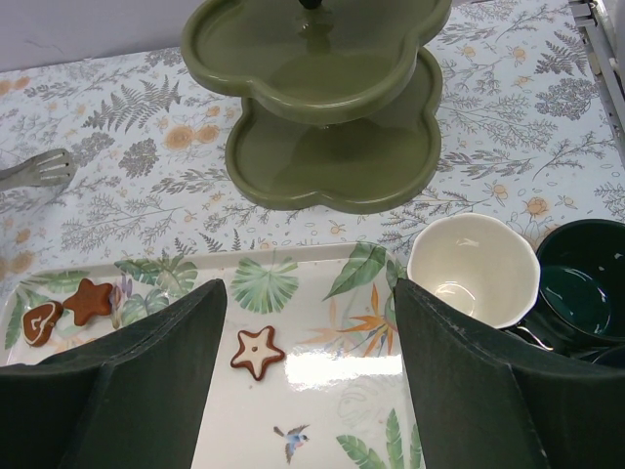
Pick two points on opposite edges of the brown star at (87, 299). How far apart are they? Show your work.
Actual span ≈ 4.7 cm
Opposite edges: (68, 308), (111, 290)
Span in pixels = √((111 - 68)² + (308 - 290)²) = 47 px
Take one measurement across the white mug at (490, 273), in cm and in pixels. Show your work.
Actual span ≈ 8.2 cm
Opposite edges: (424, 229), (534, 303)
Span in pixels = √((534 - 424)² + (303 - 229)²) = 133 px
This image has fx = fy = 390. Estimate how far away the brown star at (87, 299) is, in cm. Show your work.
Distance from the camera = focal length × actual span / span in pixels = 390 × 4.7 / 47 = 39.0 cm
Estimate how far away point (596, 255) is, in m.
0.303
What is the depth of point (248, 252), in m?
0.403
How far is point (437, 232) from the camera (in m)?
0.271
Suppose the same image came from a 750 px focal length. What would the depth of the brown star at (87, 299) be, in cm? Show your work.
Distance from the camera = focal length × actual span / span in pixels = 750 × 4.7 / 47 = 75.0 cm
